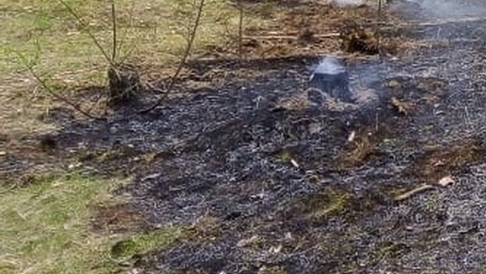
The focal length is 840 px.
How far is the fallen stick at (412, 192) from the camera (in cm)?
360.4
